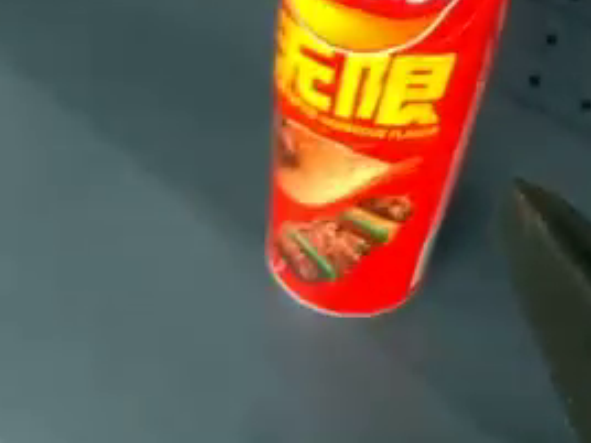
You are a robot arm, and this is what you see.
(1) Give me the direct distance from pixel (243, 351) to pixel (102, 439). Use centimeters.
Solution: 6.4 cm
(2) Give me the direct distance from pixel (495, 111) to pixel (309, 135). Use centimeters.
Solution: 18.0 cm
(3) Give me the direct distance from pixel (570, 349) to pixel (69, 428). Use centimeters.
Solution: 20.3 cm
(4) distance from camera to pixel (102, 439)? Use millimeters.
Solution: 260 mm
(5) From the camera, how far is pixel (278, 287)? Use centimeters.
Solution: 30.6 cm
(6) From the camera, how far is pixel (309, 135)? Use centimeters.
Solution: 22.2 cm
